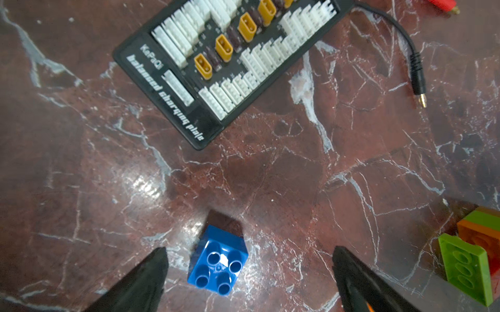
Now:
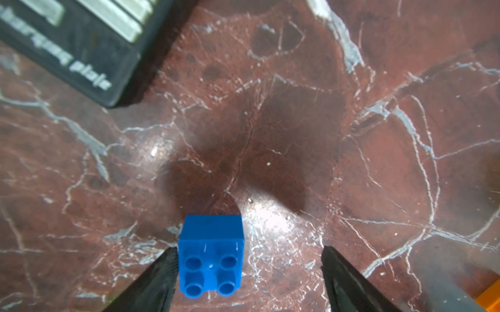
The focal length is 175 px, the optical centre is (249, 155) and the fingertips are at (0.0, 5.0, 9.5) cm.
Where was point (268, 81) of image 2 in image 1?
[280, 149]
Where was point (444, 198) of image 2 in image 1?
[383, 246]
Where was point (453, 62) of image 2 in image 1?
[381, 158]
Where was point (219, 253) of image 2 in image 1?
[234, 258]
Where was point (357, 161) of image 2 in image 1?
[327, 208]
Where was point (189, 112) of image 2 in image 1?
[230, 158]
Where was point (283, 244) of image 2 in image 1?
[272, 266]
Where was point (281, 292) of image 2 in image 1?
out of view
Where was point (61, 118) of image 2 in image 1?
[151, 147]
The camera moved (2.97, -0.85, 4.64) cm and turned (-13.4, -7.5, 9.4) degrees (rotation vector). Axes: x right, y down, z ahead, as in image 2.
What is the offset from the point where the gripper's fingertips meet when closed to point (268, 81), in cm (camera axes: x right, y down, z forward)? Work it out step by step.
In image 1: (280, 149)
Lens distortion: small
Corrected for the turn = (280, 149) rotated by (13.4, 7.5, -9.4) degrees = (301, 99)
Shift in x = 301 - 268 = 33 px
Pixels from centre = 301 - 249 = 52 px
Depth = (focal length * move right - pixels from centre * move ahead) / shift = (175 * 2.97 - 52 * 4.64) / 33 = (519.75 - 241.28) / 33 = 278.47 / 33 = 8.4 cm
Right of the camera: about 0.9 cm
Down from the camera: about -3.4 cm
From the fingertips = (right, down, depth) - fingertips = (0.9, -3.4, 8.4) - (0.0, 5.0, 9.5) = (0.9, -8.4, -1.1) cm
Would the fingertips close on that exact spot? no
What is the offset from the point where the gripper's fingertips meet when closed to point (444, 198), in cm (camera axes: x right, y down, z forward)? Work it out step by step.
In image 1: (383, 246)
Lens distortion: small
Corrected for the turn = (383, 246) rotated by (13.4, 7.5, -9.4) degrees = (421, 182)
Shift in x = 421 - 444 = -23 px
Pixels from centre = 421 - 249 = 172 px
Depth = (focal length * move right - pixels from centre * move ahead) / shift = (175 * 2.97 - 172 * 4.64) / (-23) = (519.75 - 798.08) / (-23) = -278.33 / (-23) = 12.1 cm
Right of the camera: about 13.6 cm
Down from the camera: about 2.8 cm
From the fingertips = (right, down, depth) - fingertips = (13.6, 2.8, 12.1) - (0.0, 5.0, 9.5) = (13.6, -2.2, 2.6) cm
Would the fingertips close on that exact spot? no
